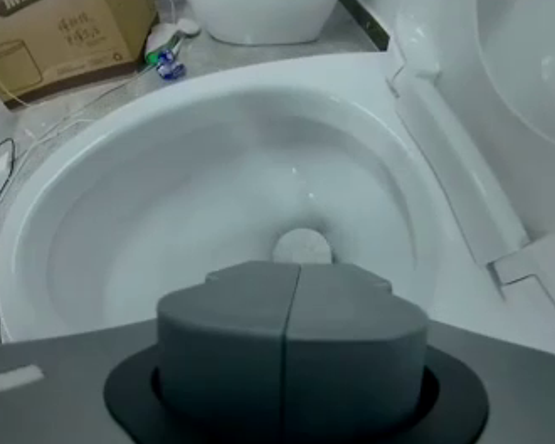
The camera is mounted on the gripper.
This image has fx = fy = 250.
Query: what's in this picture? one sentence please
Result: a grey gripper is over the bowl of a white toilet, with a brown box and some clutter on the floor behind it.
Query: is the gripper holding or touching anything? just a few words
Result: nothing that i can see
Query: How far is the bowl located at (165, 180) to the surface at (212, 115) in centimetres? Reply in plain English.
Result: Straight-line distance, the bowl located at (165, 180) to the surface at (212, 115): 10.5 cm.
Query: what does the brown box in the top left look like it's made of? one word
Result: cardboard
